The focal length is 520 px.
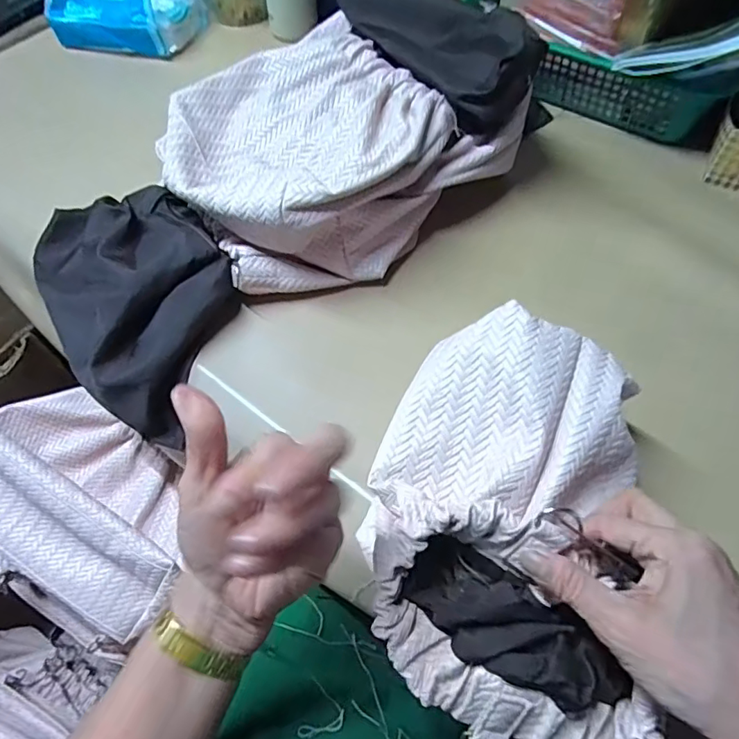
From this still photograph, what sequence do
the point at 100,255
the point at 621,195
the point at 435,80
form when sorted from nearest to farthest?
the point at 100,255 → the point at 435,80 → the point at 621,195

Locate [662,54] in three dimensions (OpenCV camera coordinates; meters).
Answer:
(0.298, -0.322, 0.552)

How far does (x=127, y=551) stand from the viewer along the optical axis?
0.513 meters

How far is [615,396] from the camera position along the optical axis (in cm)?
34.7

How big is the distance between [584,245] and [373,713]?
48.0cm

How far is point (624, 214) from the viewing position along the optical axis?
580mm

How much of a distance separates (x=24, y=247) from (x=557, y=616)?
0.696m

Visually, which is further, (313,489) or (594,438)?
(594,438)

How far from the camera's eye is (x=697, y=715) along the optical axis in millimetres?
235

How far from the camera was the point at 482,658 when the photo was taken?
27.5cm

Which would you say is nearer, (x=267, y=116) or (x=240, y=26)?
(x=267, y=116)

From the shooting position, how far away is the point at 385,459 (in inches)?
14.11

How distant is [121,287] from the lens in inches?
17.97

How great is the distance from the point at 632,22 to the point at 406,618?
27.27 inches

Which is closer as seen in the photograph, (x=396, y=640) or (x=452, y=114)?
(x=396, y=640)

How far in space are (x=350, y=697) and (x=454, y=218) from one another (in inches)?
18.66

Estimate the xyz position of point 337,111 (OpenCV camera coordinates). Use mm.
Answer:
(-34, -263, 534)

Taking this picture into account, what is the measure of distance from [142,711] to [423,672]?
5.83 inches

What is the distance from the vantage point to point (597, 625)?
10.21 inches

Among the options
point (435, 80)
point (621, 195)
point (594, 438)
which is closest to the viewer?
point (594, 438)

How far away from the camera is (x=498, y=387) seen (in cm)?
35.8

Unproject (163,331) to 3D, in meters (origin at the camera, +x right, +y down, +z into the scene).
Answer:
(-0.185, -0.035, 0.460)

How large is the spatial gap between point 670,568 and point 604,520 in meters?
0.039
